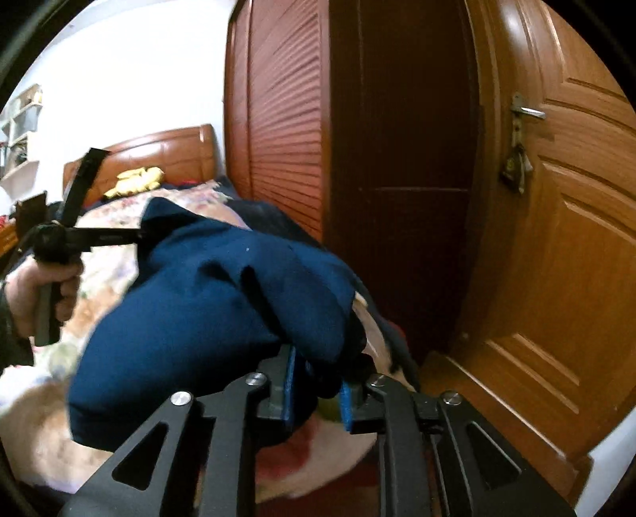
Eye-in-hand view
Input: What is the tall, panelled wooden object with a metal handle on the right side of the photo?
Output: A door
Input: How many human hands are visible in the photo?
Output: One
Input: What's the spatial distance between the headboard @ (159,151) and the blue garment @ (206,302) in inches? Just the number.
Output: 79.5
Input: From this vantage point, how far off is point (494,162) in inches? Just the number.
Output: 23.1
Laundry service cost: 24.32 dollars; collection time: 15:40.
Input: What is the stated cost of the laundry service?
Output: The stated cost of the laundry service is 24.32 dollars.
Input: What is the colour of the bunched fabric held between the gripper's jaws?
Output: Dark blue
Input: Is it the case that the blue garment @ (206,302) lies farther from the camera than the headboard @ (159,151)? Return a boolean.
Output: False
